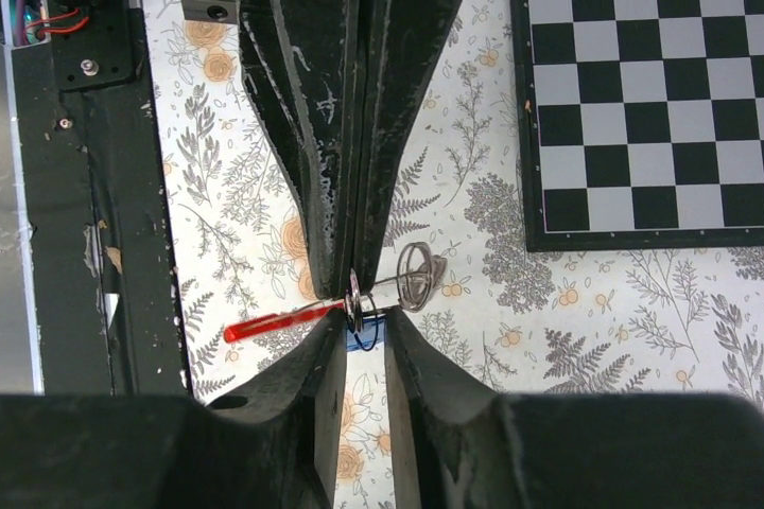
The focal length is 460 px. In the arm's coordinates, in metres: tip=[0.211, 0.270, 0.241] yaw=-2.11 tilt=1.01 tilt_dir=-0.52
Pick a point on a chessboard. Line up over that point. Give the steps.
Chessboard: at (664, 84)
Going straight down, the gripper lands at: (376, 319)
Gap right in the image ≈ 0.240 m
Gap up in the image ≈ 0.191 m
Image right, in the arm's axes = (cos(yaw), sin(yaw)) = (cos(-2.11), sin(-2.11)) = (-0.513, -0.858)
Image up, in the arm's axes = (-sin(yaw), cos(yaw)) = (0.858, -0.513)
Move = gap right × image right + gap up × image up = 0.240 × (-0.513, -0.858) + 0.191 × (0.858, -0.513) = (0.041, -0.304) m
Goal = tip + move = (0.211, 0.270) + (0.041, -0.304) = (0.252, -0.034) m
Length of the move = √(0.041² + (-0.304)²) = 0.307 m
Already lined up (within 0.02 m)? 0.307 ≥ 0.02, so no
